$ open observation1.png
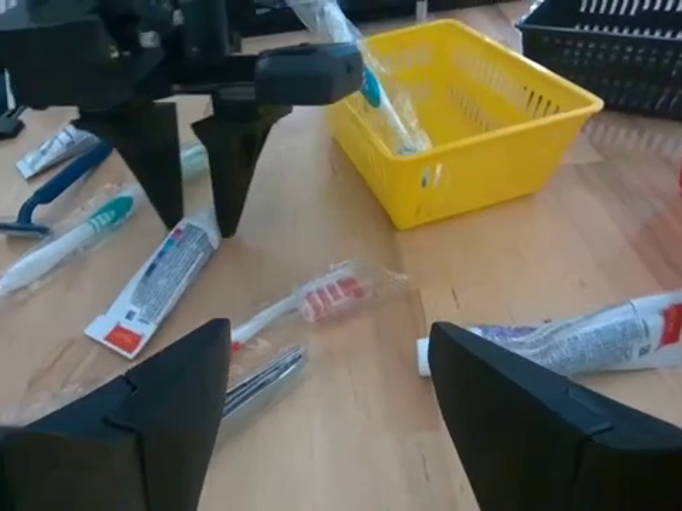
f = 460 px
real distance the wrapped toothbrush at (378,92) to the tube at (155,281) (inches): 7
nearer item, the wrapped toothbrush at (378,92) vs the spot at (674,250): spot at (674,250)
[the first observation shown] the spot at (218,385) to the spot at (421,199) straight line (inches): 7
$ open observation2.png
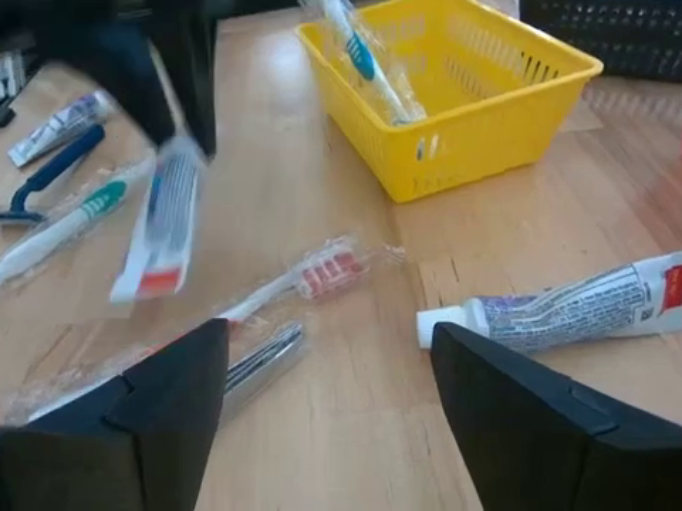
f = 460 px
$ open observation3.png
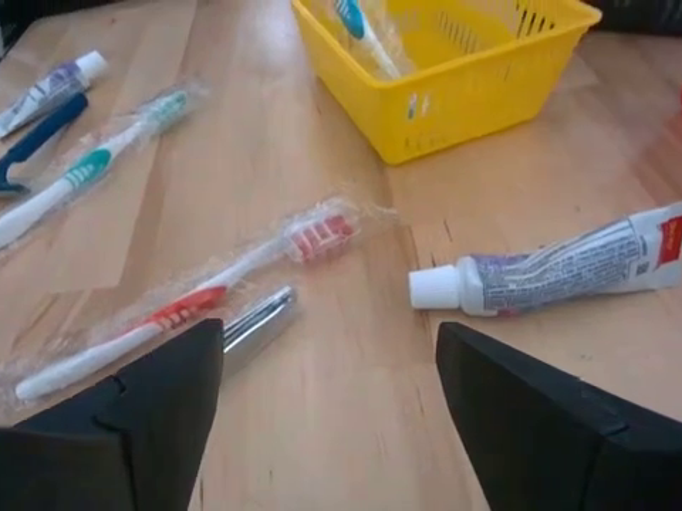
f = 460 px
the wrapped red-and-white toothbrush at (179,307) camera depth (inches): 8
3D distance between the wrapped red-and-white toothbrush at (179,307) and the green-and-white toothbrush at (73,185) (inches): 5
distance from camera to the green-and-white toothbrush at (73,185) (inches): 10
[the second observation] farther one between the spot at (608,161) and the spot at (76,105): spot at (76,105)
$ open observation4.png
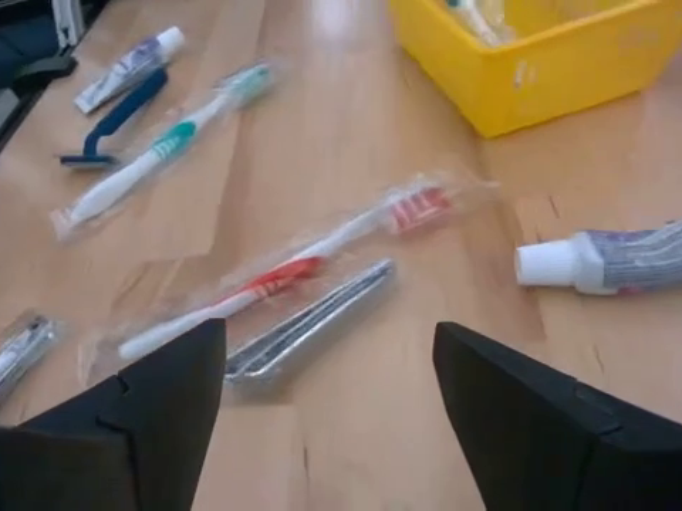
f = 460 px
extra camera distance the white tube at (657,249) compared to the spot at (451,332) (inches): 3
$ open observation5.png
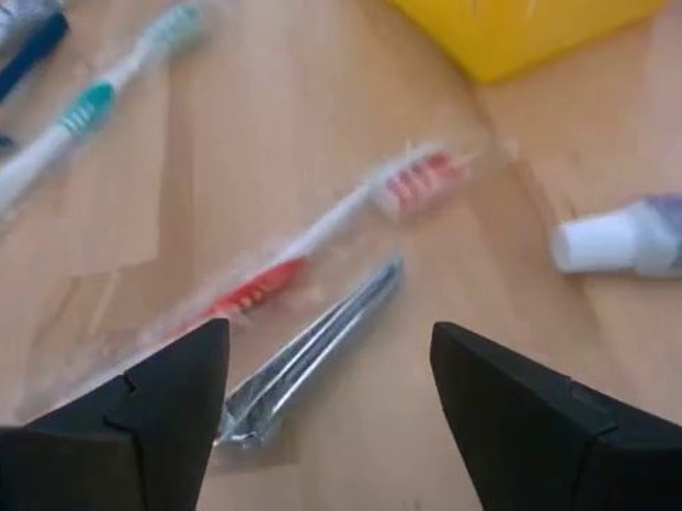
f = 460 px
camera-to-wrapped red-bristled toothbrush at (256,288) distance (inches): 6
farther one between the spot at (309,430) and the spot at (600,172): spot at (600,172)
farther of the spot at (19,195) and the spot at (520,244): spot at (19,195)
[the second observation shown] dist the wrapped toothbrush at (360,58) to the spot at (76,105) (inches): 9
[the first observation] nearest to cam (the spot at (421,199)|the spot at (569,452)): spot at (569,452)
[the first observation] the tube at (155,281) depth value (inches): 9
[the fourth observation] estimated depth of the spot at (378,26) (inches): 14
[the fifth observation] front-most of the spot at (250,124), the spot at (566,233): spot at (566,233)
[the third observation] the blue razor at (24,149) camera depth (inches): 11
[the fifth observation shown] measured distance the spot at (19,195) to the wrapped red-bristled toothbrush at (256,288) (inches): 5
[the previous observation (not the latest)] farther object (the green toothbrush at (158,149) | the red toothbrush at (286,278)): green toothbrush
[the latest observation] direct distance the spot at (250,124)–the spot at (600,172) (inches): 6
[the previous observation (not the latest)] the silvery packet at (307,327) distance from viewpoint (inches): 7
